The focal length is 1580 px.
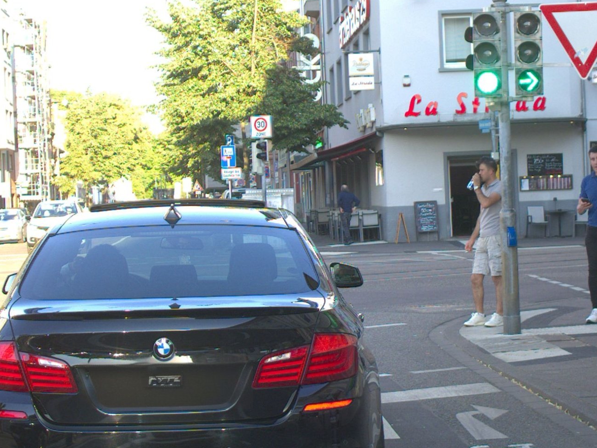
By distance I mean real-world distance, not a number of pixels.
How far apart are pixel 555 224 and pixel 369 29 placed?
9877 mm

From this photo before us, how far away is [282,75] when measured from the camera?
47993 millimetres

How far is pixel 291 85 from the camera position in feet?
158

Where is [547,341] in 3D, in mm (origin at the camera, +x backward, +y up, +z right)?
(-14916, -1094, 2327)

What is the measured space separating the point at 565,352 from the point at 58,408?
8362mm

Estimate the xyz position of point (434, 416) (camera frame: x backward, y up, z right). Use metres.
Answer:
(-10.47, -1.26, 0.90)

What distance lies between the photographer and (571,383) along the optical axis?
1163cm

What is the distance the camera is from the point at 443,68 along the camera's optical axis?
4445 cm

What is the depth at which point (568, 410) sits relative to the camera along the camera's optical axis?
1052 centimetres

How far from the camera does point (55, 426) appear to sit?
6.13 m

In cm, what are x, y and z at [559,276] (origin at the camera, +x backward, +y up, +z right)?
(-2419, -80, 396)

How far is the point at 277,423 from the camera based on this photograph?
611cm

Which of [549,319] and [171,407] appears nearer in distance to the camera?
[171,407]

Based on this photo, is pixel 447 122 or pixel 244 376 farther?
pixel 447 122

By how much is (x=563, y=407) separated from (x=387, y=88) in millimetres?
34357

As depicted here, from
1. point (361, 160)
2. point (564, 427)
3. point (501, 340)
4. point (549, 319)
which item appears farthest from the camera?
point (361, 160)

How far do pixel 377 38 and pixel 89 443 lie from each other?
43.7 metres

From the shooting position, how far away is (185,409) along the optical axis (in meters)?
6.20

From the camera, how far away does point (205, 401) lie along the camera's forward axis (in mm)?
6155

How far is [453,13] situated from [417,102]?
2.70m

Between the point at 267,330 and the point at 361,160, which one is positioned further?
the point at 361,160

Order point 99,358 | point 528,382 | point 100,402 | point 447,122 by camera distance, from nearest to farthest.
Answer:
1. point 100,402
2. point 99,358
3. point 528,382
4. point 447,122

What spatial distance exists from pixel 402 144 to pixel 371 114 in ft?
20.3
